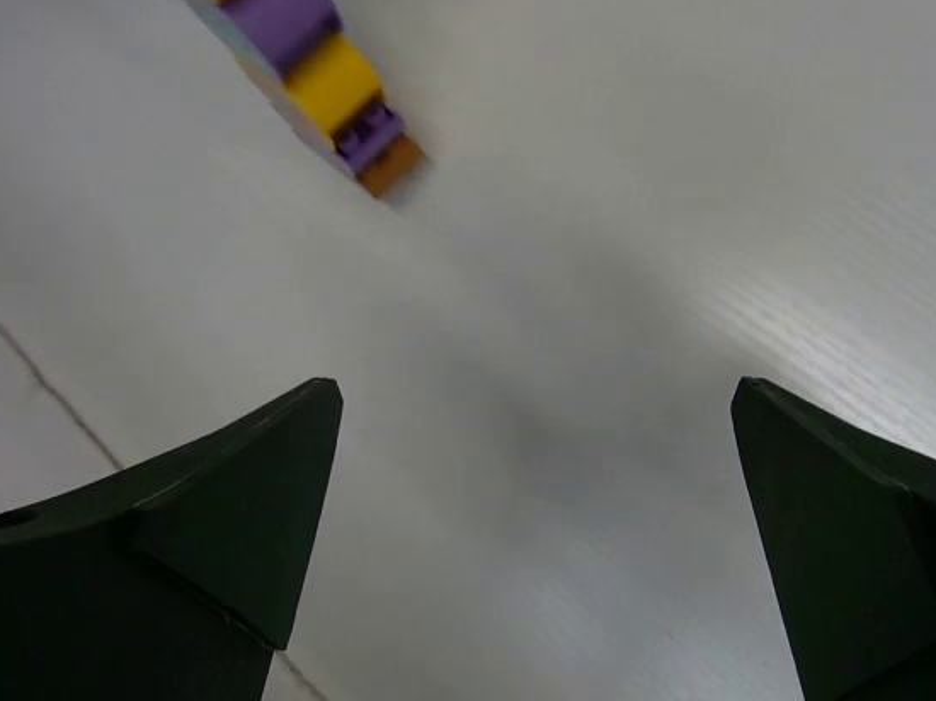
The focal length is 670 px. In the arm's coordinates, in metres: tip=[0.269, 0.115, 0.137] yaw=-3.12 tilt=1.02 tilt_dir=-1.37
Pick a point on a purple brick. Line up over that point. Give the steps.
Purple brick: at (283, 11)
Spot straight below the gripper: (634, 397)
Offset right in the picture ≈ -0.100 m
Offset up in the picture ≈ 0.131 m
Picture right, in the arm's axes = (cos(yaw), sin(yaw)) = (cos(-3.12), sin(-3.12)) = (-1.000, -0.022)
Picture up, in the arm's axes = (-sin(yaw), cos(yaw)) = (0.022, -1.000)
Move = offset right × picture right + offset up × picture up = -0.100 × (-1.000, -0.022) + 0.131 × (0.022, -1.000) = (0.103, -0.129) m
Goal = tip + move = (0.269, 0.115) + (0.103, -0.129) = (0.372, -0.014) m
Length of the move = √(0.103² + (-0.129)²) = 0.165 m
Lined up before the move (within 0.02 m)? 0.165 ≥ 0.02, so no
